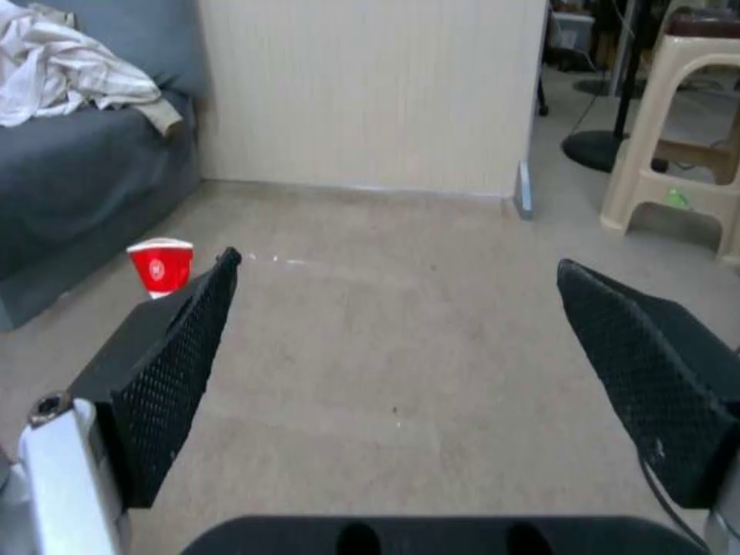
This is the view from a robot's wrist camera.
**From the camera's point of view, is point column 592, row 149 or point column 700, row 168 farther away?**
Point column 592, row 149, I'd say.

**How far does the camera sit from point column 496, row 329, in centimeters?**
84.0 centimeters or so.

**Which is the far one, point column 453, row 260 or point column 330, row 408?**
The more distant is point column 453, row 260.

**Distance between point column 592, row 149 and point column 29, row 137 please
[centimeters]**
Best guess: 189.3 centimeters.

